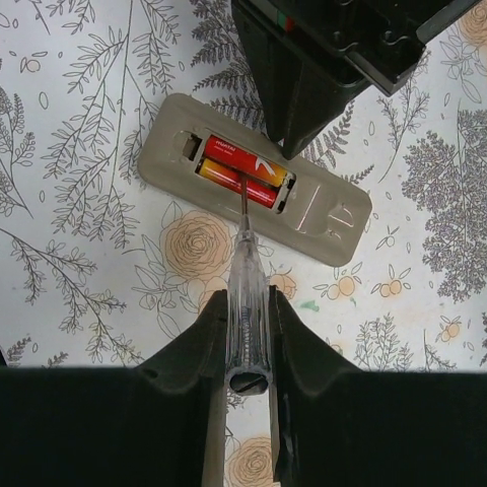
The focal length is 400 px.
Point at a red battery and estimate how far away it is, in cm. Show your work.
Location: (221, 151)
Endpoints: (206, 144), (283, 179)
Span in the image = sqrt((283 - 206)^2 + (179 - 144)^2) = 85 px
Physical span: about 4.3 cm
Depth = focal length * physical span / span in the image = 400 * 4.3 / 85 = 20.2 cm
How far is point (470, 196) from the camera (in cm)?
27.3
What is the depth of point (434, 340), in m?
0.280
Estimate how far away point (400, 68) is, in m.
0.121
